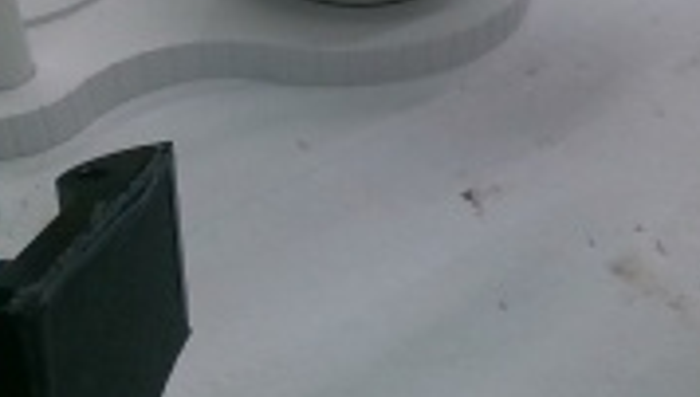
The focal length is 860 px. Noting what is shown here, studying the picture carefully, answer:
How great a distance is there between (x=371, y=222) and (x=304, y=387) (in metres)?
0.061

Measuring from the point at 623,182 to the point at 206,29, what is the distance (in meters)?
0.154

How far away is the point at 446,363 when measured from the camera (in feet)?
0.711

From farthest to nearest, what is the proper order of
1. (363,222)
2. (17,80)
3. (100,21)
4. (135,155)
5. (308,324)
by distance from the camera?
(100,21) > (17,80) > (363,222) > (308,324) > (135,155)

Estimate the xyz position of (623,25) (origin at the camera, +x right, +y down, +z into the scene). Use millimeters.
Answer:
(111, -70, 340)

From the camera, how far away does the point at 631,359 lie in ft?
0.714

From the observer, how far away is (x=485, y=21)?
1.042ft

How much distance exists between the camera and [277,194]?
0.865ft

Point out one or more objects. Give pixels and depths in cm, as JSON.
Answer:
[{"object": "matt white plastic stand", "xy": [214, 49], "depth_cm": 30.3}]

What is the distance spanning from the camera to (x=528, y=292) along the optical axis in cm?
23.5

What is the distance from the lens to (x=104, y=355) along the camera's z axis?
8.4cm

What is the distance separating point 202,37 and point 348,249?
105 millimetres

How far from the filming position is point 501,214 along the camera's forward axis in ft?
0.845

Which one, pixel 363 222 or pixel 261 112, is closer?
pixel 363 222

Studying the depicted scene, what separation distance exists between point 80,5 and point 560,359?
0.216 meters

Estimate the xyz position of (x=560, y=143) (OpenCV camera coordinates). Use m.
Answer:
(0.071, -0.019, 0.284)

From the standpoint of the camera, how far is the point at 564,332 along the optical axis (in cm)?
22.5

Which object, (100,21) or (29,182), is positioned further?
(100,21)
